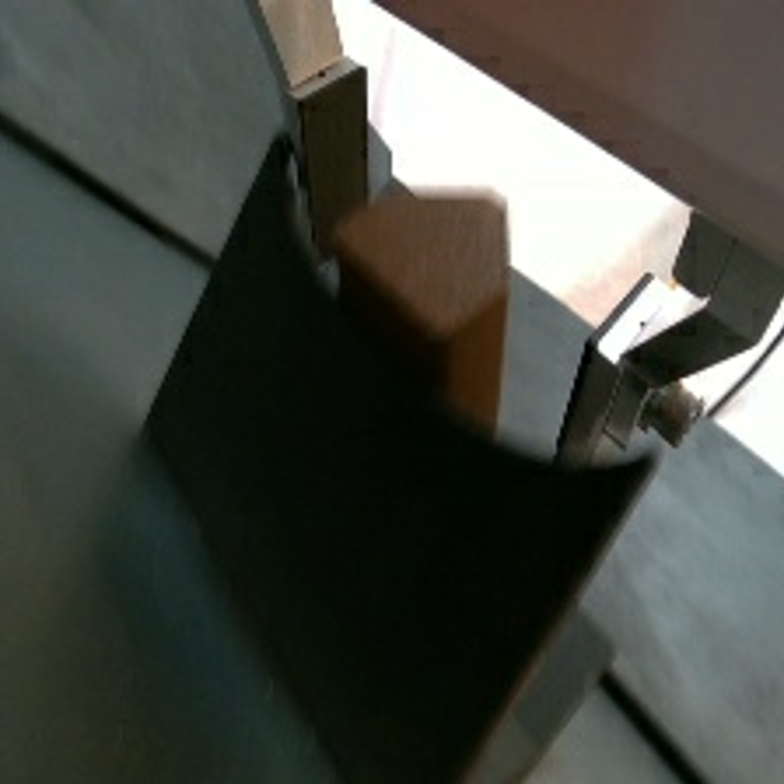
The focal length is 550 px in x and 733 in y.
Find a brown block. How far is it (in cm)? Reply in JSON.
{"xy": [432, 274], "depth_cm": 11.9}
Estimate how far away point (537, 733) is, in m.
0.168
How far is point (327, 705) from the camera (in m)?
0.116
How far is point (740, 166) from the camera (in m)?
0.068
